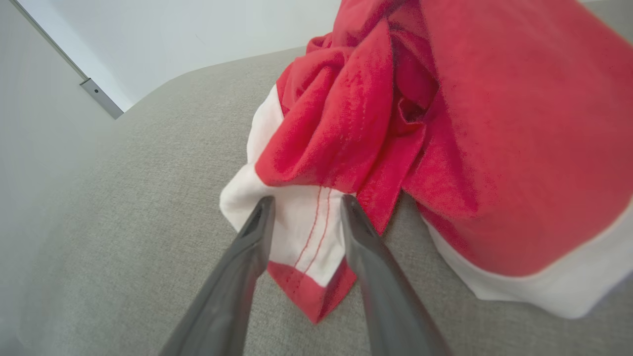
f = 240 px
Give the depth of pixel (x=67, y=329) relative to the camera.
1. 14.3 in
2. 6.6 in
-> 2. 6.6 in
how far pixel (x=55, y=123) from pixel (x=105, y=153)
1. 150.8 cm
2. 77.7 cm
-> 2. 77.7 cm
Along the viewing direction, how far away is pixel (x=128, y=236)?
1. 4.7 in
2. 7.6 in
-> 2. 7.6 in
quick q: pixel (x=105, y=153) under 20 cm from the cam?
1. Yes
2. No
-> 2. No
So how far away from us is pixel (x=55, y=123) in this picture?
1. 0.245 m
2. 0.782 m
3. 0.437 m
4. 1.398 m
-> 2. 0.782 m
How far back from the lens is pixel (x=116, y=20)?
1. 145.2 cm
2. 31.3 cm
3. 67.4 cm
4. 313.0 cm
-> 3. 67.4 cm
